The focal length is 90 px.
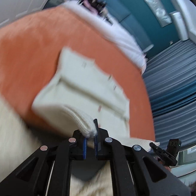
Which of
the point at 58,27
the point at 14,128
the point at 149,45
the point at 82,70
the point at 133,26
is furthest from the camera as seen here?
the point at 149,45

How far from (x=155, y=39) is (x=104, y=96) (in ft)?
7.83

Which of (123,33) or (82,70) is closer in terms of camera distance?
(82,70)

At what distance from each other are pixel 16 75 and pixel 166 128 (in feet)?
6.71

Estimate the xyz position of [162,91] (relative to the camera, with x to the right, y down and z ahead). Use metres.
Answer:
(1.396, -0.152, 1.644)

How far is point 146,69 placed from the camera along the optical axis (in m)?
2.15

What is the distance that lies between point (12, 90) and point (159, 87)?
2248mm

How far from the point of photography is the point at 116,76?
68.1cm

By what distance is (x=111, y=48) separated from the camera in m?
0.92

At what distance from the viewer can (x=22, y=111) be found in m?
0.18

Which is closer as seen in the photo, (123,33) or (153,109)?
(123,33)

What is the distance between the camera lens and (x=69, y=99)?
245 mm

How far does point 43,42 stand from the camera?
0.30 meters

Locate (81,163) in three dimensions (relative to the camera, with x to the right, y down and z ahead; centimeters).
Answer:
(-5.0, 21.6, 24.7)

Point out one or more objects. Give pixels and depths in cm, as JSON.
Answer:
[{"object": "small cream cardigan", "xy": [78, 84], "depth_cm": 28.7}, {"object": "orange bedcover", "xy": [15, 60], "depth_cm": 18.9}]

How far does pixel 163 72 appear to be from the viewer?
1725 millimetres

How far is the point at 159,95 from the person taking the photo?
166.6 centimetres

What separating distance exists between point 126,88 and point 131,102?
0.419 ft
